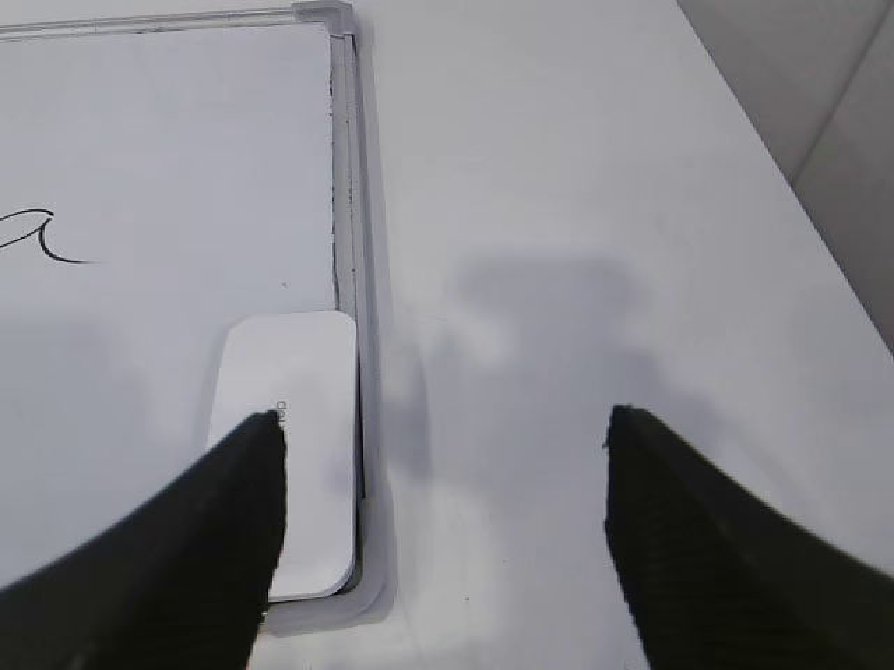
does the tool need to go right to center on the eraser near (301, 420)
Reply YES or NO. NO
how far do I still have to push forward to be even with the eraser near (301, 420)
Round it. Around 0.15 meters forward.
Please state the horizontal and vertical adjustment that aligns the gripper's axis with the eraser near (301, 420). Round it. The gripper should go 0.06 meters left and 0.09 meters down.
